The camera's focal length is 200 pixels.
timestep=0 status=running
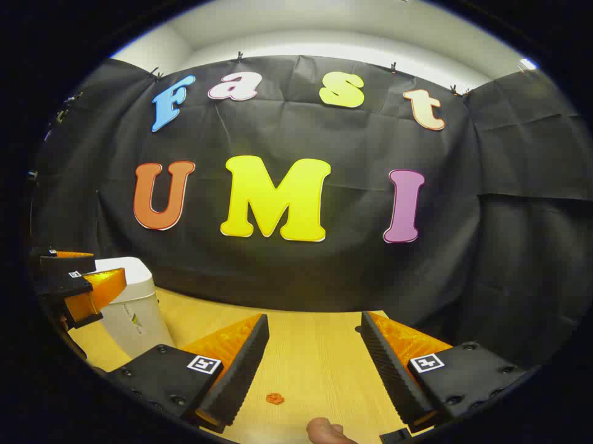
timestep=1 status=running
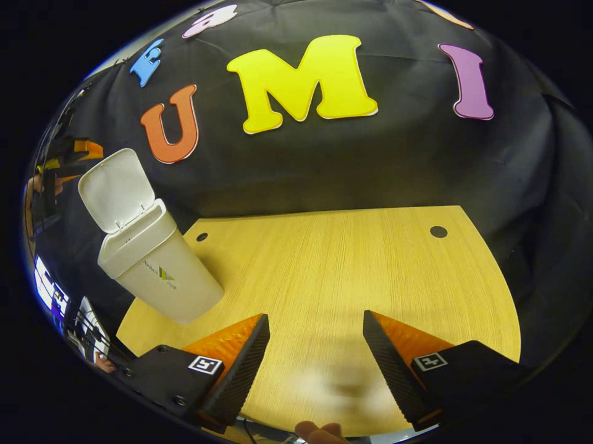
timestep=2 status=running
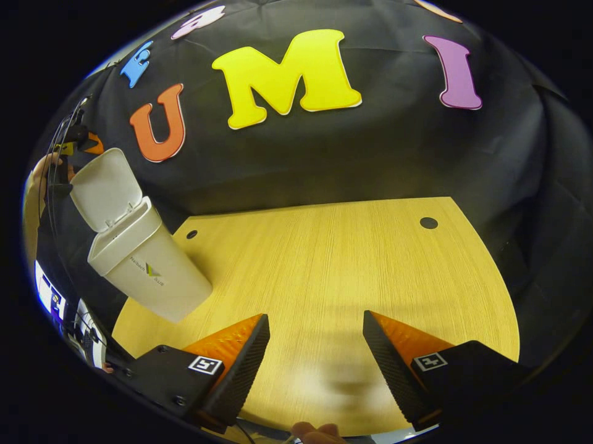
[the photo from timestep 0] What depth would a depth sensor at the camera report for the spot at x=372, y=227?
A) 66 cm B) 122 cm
A) 66 cm
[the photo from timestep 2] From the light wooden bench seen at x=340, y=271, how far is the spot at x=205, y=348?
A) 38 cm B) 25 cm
A) 38 cm
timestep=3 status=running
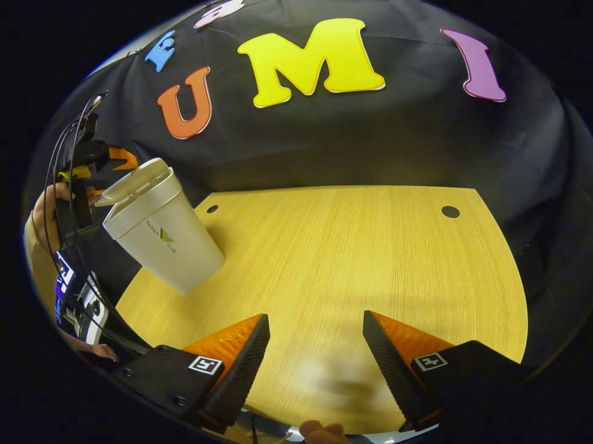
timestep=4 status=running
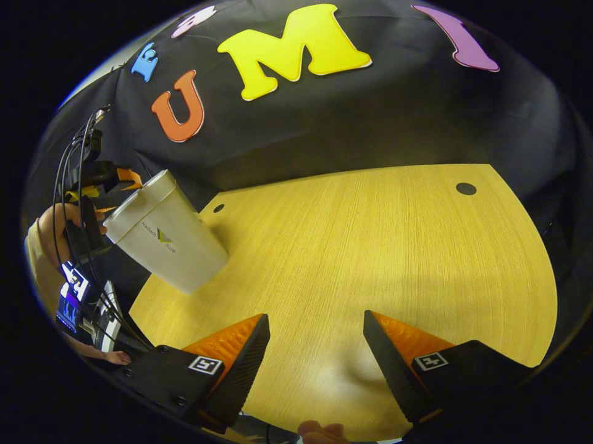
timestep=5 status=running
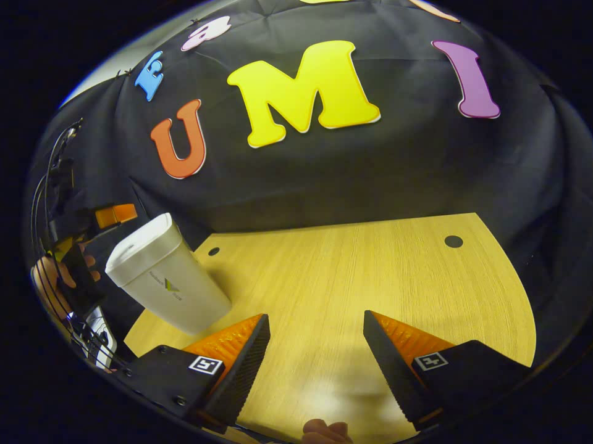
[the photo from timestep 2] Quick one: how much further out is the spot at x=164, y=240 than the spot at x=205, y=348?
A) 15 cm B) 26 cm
B) 26 cm
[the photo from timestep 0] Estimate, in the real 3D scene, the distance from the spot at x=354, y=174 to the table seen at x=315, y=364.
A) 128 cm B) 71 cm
B) 71 cm
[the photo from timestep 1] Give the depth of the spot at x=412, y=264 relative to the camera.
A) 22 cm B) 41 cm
B) 41 cm
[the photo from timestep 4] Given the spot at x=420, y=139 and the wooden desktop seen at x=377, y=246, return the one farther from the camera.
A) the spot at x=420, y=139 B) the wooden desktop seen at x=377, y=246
A) the spot at x=420, y=139
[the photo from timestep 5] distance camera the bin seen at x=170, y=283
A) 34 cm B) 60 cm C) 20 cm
A) 34 cm
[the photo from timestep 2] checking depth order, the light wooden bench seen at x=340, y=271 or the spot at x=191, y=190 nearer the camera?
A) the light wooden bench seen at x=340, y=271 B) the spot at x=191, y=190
A) the light wooden bench seen at x=340, y=271
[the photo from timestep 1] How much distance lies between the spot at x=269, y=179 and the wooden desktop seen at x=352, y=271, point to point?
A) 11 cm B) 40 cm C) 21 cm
B) 40 cm
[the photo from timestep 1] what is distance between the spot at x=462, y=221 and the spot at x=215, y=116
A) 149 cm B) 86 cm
B) 86 cm
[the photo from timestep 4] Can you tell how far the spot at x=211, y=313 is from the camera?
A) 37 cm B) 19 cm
A) 37 cm
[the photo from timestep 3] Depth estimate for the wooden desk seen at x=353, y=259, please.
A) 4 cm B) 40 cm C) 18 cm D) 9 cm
B) 40 cm
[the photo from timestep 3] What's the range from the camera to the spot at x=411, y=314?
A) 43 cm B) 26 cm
B) 26 cm
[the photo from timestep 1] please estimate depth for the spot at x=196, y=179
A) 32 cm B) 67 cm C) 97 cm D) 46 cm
B) 67 cm
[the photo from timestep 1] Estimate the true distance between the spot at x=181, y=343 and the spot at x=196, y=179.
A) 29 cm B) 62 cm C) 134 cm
B) 62 cm
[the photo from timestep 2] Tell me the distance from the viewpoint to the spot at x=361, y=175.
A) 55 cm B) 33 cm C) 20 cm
A) 55 cm
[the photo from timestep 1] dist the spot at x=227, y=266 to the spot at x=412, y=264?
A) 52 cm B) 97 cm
A) 52 cm
